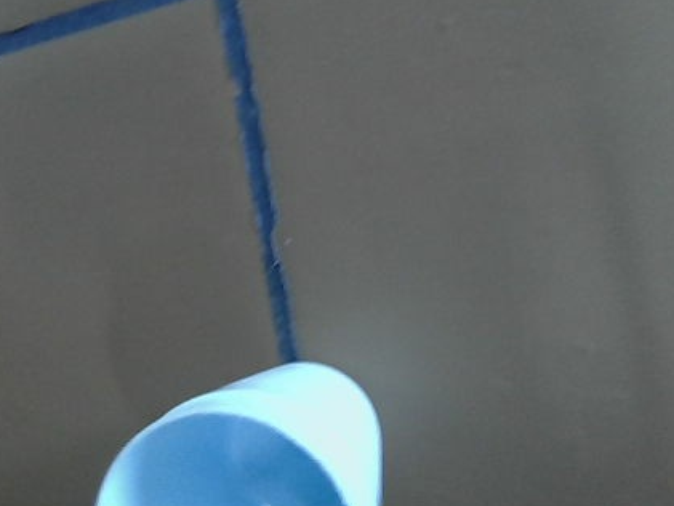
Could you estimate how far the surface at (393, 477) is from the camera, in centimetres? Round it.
29

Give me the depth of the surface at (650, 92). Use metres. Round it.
0.26

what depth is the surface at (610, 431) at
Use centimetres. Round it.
27

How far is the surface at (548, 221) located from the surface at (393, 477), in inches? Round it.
4

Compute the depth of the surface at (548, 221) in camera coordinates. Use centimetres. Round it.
27

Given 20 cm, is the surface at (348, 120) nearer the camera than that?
no

